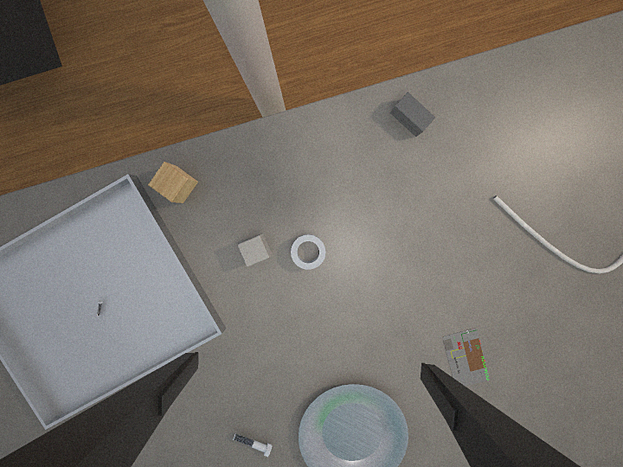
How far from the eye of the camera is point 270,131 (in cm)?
42.8

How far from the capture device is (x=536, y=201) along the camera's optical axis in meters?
0.435

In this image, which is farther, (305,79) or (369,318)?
(305,79)

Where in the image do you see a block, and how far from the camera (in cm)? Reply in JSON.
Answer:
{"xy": [412, 114], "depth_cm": 39.8}

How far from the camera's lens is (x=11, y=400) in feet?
1.496

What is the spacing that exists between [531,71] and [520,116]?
0.065 metres

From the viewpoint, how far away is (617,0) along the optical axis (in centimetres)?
106.2

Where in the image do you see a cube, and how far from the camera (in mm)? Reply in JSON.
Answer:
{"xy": [254, 250], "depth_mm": 406}

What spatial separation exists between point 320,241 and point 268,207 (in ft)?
0.304

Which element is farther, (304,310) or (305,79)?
(305,79)

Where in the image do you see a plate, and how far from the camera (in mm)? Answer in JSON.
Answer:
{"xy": [353, 429], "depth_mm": 454}

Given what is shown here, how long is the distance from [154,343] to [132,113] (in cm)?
98.7

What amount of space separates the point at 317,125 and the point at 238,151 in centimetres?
12.1

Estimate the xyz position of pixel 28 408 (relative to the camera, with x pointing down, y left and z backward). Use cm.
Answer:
(27.3, 44.2, -45.7)

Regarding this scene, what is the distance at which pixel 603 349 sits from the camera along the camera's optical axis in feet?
1.475

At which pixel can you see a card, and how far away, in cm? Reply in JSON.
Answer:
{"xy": [465, 357], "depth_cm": 45.0}

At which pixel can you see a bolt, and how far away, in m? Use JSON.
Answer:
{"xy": [254, 444], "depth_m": 0.449}

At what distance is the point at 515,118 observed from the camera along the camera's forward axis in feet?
1.400

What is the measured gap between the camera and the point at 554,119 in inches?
16.80

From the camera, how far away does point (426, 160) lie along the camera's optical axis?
0.431 meters

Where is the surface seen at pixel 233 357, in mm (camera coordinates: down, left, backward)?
(191, 121, -451)
